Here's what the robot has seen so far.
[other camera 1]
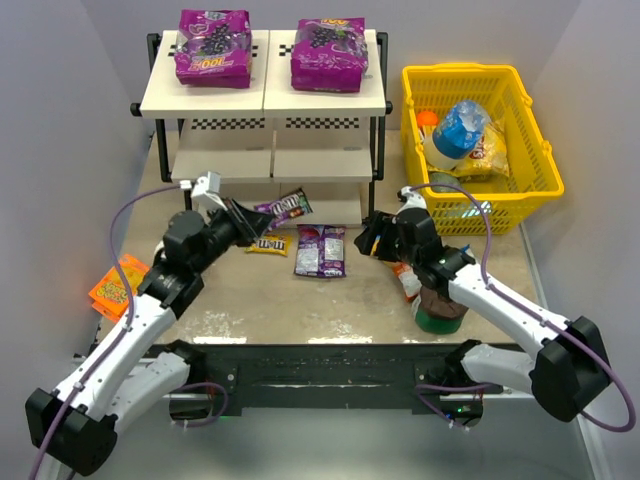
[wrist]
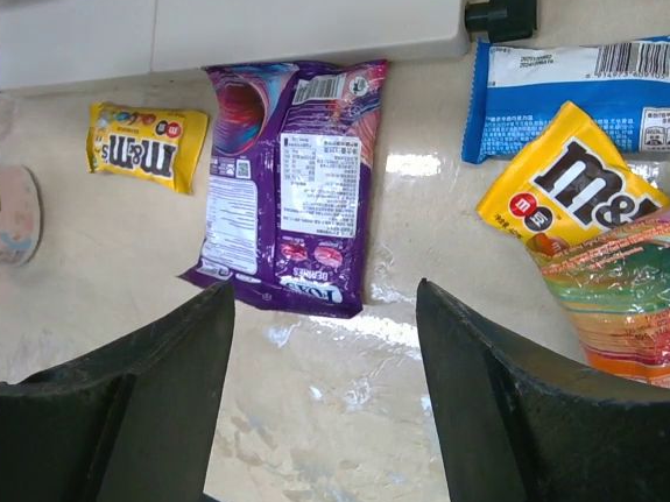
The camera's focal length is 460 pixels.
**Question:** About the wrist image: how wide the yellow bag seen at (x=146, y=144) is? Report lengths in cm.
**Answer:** 5.4

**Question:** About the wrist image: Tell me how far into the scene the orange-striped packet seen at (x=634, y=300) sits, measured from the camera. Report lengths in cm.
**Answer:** 17.3

